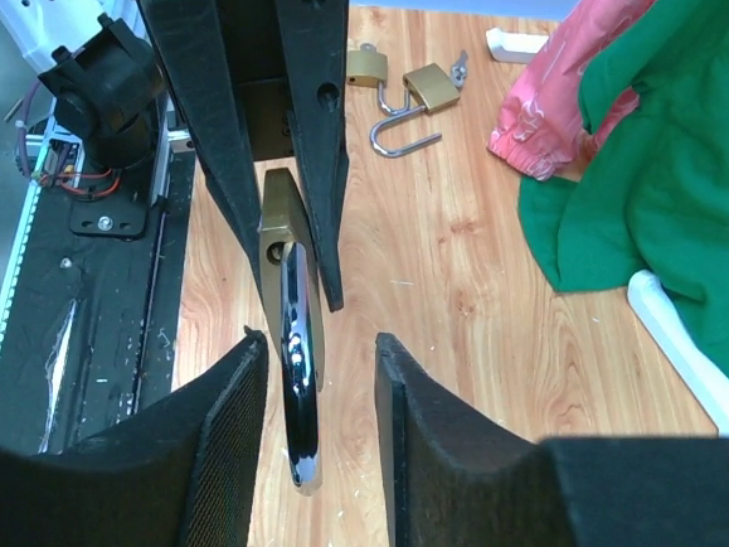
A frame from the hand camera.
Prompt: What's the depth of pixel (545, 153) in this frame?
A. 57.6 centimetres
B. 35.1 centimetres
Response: A.

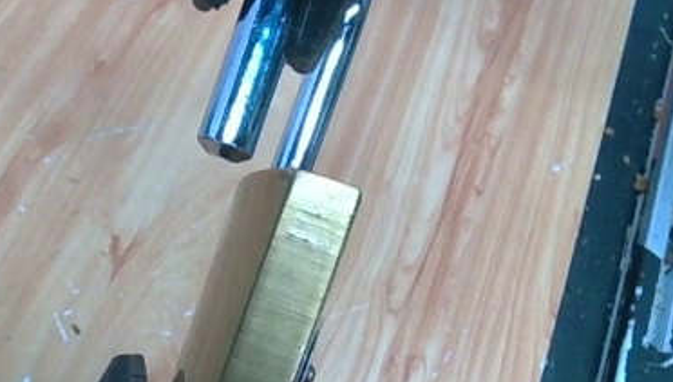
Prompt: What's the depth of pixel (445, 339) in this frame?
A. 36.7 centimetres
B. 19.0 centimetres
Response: A.

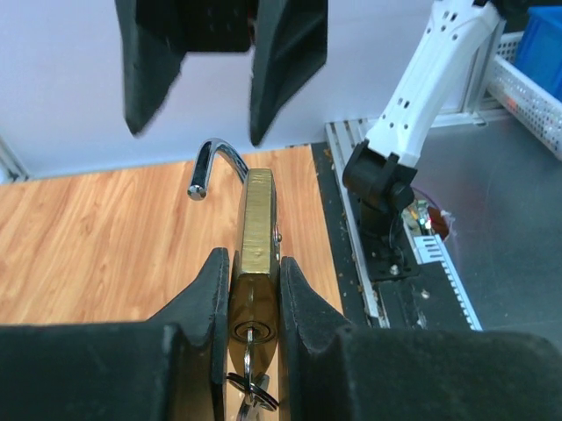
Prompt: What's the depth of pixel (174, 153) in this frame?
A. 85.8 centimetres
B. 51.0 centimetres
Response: A.

